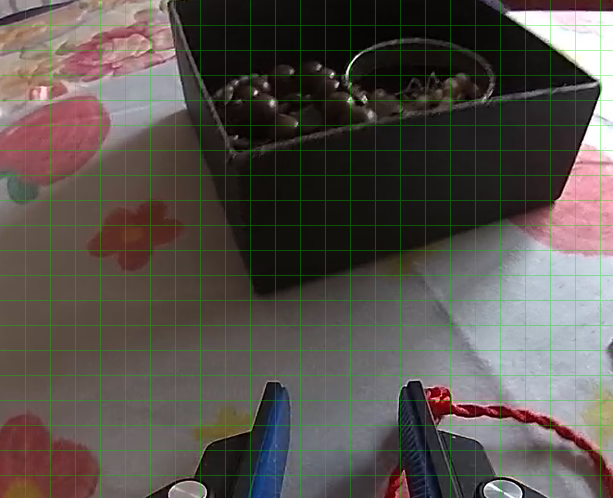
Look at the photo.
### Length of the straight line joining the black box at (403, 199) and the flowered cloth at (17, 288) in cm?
~14.1cm.

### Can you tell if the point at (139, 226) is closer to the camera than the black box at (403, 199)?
No.

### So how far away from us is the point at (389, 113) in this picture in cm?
~18.0cm.

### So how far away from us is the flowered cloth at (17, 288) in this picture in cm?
~16.6cm.

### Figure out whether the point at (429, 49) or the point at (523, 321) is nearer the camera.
The point at (523, 321).

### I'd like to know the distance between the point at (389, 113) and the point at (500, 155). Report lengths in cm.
~4.8cm.

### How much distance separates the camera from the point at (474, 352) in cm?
~14.3cm.

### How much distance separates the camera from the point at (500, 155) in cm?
~14.9cm.

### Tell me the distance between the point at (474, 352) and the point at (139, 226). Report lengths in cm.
~12.6cm.

